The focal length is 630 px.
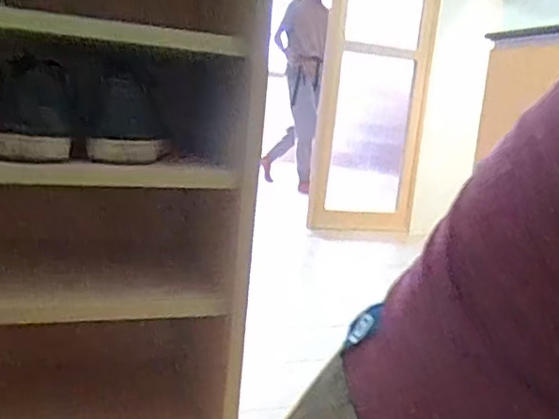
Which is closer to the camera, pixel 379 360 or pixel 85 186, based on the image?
pixel 379 360

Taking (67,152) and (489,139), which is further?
(489,139)

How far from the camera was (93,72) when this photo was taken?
2.462ft

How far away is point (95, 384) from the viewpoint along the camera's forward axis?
756 millimetres

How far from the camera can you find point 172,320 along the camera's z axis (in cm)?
75.6

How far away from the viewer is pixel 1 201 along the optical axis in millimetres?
679

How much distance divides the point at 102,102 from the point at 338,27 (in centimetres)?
186.3

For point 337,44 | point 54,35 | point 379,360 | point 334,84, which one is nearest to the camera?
point 379,360

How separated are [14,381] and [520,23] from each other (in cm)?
230.8

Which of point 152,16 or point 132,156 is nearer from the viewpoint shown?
point 152,16

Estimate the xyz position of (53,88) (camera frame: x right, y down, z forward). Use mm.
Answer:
(-290, -154, 805)

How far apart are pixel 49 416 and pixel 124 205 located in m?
0.268

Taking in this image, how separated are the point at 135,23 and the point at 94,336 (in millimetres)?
356

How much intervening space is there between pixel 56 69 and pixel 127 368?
0.369 metres

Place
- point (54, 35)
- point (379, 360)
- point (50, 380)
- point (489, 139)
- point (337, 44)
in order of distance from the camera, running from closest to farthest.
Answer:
point (379, 360), point (54, 35), point (50, 380), point (489, 139), point (337, 44)

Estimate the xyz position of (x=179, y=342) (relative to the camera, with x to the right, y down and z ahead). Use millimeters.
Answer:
(-123, 165, 778)

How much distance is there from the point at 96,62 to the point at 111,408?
1.365ft

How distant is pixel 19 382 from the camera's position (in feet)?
2.372

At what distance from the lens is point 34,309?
0.698m

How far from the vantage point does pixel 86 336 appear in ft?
2.382

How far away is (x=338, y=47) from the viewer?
267.2cm

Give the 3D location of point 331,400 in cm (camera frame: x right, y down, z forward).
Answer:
(2.1, 7.7, 25.3)

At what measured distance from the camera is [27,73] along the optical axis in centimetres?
76.0
